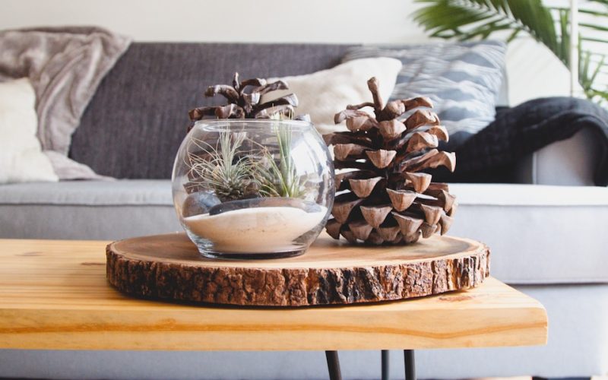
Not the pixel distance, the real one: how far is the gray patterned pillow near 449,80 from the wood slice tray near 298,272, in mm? 1147mm
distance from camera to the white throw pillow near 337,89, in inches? 76.8in
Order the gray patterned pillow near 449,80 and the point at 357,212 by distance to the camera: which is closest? The point at 357,212
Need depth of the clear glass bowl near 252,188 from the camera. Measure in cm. 102.8cm
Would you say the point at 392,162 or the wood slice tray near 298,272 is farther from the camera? The point at 392,162
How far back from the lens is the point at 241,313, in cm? 98.2cm
